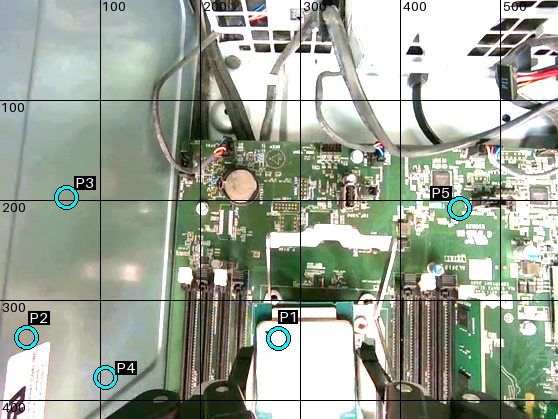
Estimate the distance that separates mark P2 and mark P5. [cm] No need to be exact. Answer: About 22 cm, straight-line.
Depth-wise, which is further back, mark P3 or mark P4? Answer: My answer is mark P4.
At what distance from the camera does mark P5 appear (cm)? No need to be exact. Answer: Looks like 21 cm.
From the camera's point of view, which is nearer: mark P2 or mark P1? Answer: Mark P2 is closest.
